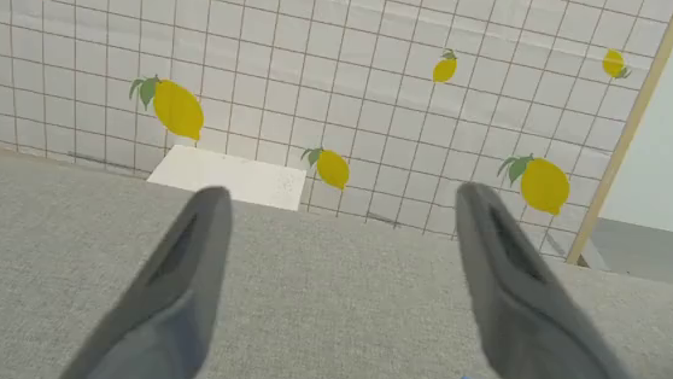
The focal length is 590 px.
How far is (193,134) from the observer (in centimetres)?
94.5

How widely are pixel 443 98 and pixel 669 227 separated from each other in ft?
2.047

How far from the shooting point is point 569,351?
8.1 centimetres

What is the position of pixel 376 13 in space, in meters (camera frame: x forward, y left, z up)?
(0.837, -0.058, 0.253)

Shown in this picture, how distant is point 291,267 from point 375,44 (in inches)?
22.11

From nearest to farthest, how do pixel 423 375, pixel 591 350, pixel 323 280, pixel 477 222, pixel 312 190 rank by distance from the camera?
pixel 591 350 < pixel 477 222 < pixel 423 375 < pixel 323 280 < pixel 312 190

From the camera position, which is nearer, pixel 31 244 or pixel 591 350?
pixel 591 350

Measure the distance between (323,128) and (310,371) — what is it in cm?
66.1

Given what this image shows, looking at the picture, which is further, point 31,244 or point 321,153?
point 321,153

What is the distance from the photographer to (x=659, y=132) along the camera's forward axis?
1.095m

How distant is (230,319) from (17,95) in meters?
0.798

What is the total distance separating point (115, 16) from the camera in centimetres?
85.8

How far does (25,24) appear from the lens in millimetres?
871

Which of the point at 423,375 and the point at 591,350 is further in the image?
the point at 423,375

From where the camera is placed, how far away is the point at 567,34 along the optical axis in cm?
83.7

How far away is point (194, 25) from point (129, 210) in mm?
535

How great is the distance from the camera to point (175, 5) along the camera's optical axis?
844 millimetres

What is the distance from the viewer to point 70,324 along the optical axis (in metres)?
0.292

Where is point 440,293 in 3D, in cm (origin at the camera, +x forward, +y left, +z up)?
(37.5, -6.5, -6.5)

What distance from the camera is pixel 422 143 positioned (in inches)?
36.53

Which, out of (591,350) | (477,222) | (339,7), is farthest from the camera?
(339,7)

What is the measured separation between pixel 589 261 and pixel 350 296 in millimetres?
805

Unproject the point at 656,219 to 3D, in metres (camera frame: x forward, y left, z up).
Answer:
(1.184, -0.635, -0.058)
